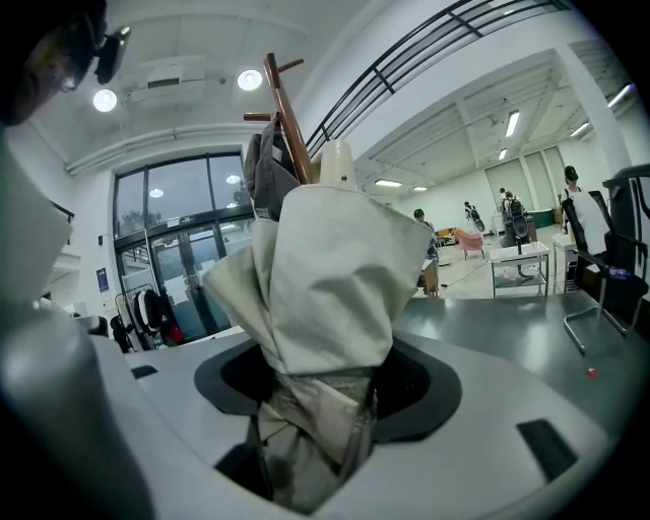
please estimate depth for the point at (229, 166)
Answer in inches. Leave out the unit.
136.0

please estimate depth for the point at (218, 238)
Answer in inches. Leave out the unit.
124.6

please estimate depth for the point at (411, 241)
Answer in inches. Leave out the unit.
3.4

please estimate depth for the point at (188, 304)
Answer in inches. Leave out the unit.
103.3

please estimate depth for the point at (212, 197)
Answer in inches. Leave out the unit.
125.3

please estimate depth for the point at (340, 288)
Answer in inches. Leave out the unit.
2.9

